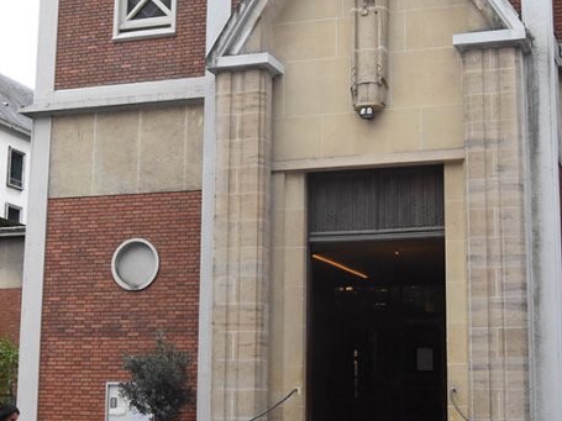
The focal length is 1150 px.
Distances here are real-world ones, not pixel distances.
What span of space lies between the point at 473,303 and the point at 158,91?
22.5ft

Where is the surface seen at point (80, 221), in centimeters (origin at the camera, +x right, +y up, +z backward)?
(-346, -19, -2001)

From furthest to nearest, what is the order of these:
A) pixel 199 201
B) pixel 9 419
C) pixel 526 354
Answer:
1. pixel 199 201
2. pixel 526 354
3. pixel 9 419

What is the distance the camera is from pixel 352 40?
17.8m

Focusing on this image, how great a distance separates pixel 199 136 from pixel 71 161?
2515mm

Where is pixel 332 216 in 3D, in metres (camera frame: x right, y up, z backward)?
(0.81, -0.09, -17.98)

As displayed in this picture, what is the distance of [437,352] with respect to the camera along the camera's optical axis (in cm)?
2164

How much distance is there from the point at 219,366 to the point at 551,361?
480cm

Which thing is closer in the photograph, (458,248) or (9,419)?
(9,419)

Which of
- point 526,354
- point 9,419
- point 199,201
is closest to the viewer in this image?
point 9,419

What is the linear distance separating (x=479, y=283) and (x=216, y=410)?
4.30 meters

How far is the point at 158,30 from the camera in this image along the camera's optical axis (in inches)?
789

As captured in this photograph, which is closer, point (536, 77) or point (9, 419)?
point (9, 419)

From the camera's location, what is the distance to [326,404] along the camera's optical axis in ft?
62.5

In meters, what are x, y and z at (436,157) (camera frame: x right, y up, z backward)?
(2.31, 0.79, -17.08)

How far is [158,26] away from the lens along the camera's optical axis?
2015 cm

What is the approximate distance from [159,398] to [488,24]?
7.45m

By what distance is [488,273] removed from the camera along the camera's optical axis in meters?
16.0

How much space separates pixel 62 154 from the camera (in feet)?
66.9

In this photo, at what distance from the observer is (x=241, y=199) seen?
17.5 meters

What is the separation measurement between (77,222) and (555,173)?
8289 millimetres

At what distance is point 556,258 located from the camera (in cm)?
1621

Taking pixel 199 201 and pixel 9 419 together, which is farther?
pixel 199 201
